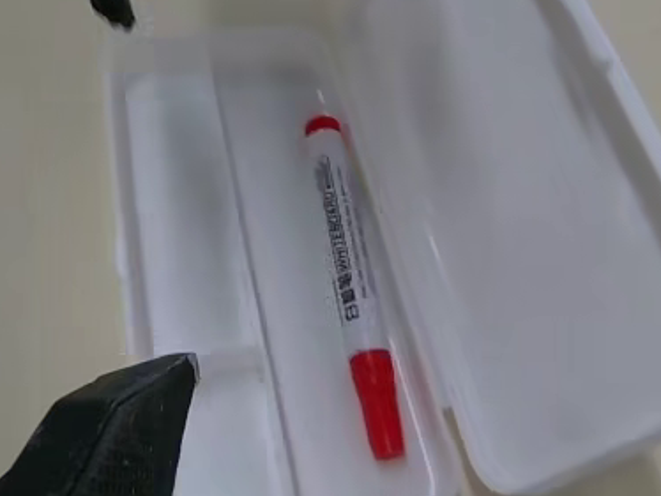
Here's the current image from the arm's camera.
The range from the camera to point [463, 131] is 21.8 cm.
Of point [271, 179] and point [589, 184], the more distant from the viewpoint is point [271, 179].
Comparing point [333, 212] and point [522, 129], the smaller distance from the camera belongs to point [522, 129].
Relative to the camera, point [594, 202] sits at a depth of 17.2 cm.
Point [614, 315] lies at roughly 16.5 cm from the camera.
